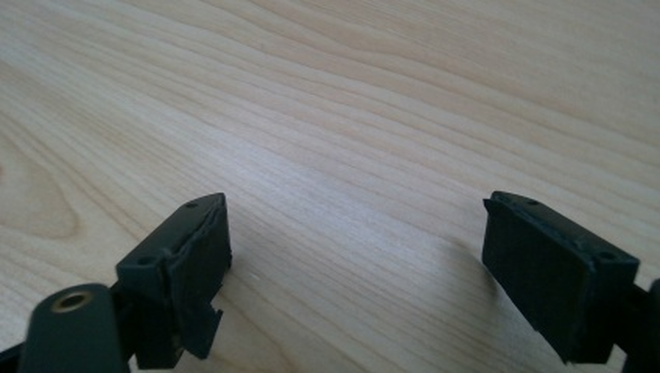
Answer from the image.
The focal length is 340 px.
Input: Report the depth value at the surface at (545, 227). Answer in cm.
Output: 6.9 cm.
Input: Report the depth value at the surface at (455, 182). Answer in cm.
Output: 11.9 cm.
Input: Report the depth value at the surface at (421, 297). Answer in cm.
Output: 10.0 cm.
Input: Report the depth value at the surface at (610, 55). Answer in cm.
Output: 15.5 cm.
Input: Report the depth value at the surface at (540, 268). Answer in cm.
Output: 6.9 cm.
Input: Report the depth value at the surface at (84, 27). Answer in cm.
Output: 15.5 cm.
